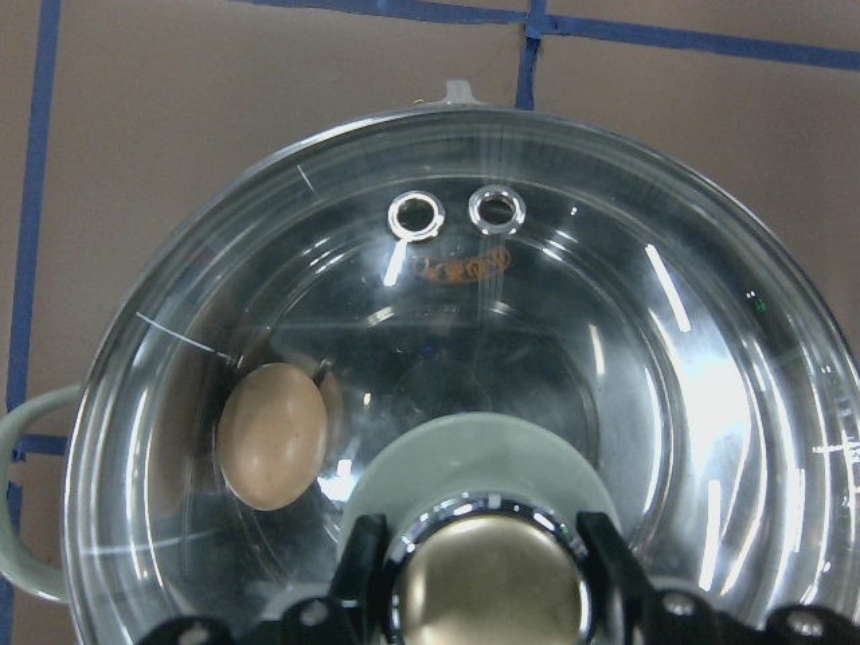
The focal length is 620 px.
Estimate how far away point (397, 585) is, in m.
0.13
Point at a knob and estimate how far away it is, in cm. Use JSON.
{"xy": [484, 593], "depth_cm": 12.5}
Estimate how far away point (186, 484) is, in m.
0.22
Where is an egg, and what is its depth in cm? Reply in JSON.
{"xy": [274, 436], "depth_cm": 24.4}
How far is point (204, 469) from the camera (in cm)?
22.9
